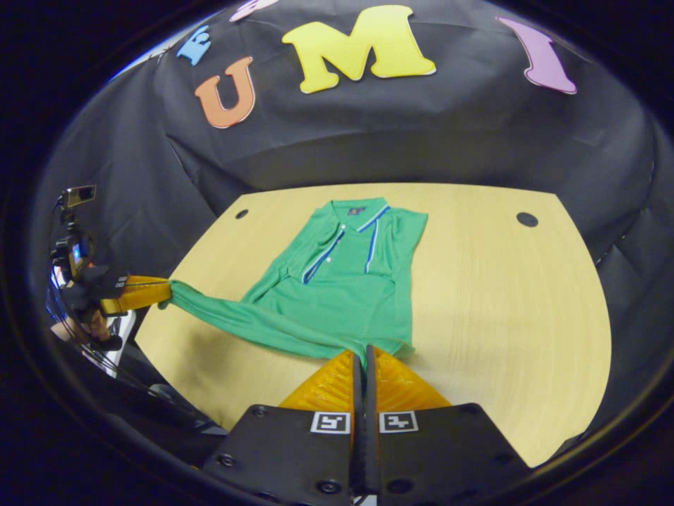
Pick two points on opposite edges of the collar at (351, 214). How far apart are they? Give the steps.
Real size ~ 12.4 cm
Edge pixels: (333, 216), (382, 213)
Size in pixels = sqrt((382 - 333)**2 + (216 - 213)**2) = 49 px
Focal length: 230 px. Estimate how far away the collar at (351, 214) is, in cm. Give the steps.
Depth = focal length * real size / size in pixels = 230 * 12.4 / 49 = 58.2 cm
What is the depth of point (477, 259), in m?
0.36
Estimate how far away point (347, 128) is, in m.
0.51
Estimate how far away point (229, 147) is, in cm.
62.8
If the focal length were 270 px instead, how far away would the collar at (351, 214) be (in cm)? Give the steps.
Depth = focal length * real size / size in pixels = 270 * 12.4 / 49 = 68.3 cm
